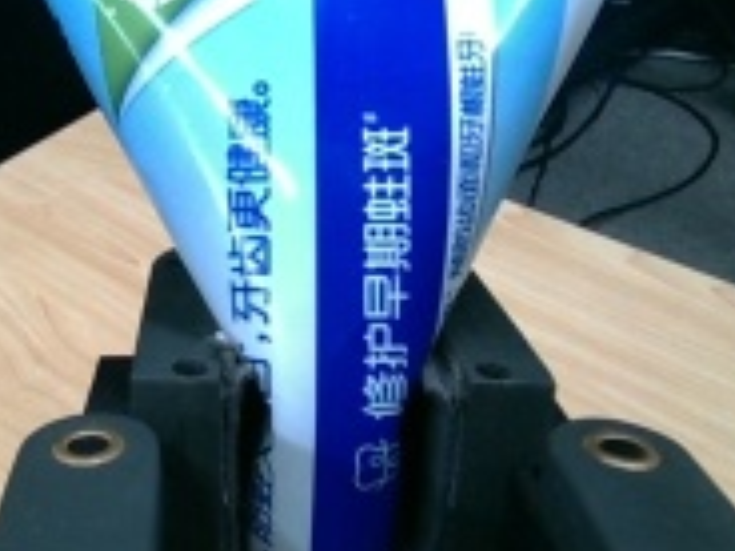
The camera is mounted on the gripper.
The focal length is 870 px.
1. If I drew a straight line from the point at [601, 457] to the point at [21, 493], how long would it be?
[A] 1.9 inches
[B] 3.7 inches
A
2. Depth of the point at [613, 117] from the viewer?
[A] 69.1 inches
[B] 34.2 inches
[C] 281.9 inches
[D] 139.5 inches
A
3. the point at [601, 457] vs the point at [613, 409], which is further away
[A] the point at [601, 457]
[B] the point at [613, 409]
B
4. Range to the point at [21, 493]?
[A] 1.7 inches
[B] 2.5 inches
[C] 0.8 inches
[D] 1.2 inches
B
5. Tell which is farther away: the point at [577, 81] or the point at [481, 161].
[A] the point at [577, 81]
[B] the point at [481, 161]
A
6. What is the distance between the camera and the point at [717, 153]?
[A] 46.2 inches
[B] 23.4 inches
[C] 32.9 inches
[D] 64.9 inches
D
